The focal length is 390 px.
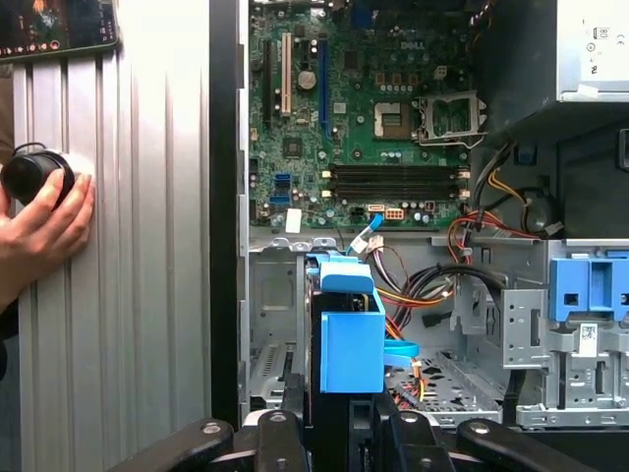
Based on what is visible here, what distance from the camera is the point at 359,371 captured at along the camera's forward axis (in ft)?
0.393

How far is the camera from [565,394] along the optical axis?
0.291 m

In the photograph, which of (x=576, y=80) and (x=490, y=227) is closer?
(x=576, y=80)

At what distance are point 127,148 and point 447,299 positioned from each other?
405 millimetres

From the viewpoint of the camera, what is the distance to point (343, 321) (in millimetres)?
120

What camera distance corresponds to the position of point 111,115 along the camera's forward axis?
0.441 m

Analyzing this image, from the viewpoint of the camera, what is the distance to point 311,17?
1.389 feet

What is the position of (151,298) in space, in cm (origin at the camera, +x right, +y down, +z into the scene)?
(-18.8, 6.6, 44.8)

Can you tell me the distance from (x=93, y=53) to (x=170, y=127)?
0.393ft

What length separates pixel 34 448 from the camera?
0.448 meters

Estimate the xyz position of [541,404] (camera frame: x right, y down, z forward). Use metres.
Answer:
(0.173, 0.125, 0.294)

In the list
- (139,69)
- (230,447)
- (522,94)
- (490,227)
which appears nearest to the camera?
(230,447)

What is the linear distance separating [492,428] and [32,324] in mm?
509

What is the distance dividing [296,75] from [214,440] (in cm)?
39.8

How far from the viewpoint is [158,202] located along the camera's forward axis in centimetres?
44.5

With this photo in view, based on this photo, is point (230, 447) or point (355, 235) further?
point (355, 235)

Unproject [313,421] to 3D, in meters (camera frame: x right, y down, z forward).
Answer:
(-0.001, 0.058, 0.125)

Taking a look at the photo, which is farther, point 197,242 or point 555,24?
point 197,242

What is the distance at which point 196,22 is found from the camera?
0.441 meters

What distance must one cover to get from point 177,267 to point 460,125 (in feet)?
1.161

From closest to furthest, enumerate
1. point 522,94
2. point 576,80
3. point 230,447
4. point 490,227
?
point 230,447
point 576,80
point 522,94
point 490,227

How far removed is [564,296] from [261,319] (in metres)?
0.297

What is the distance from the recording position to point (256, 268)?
444 mm
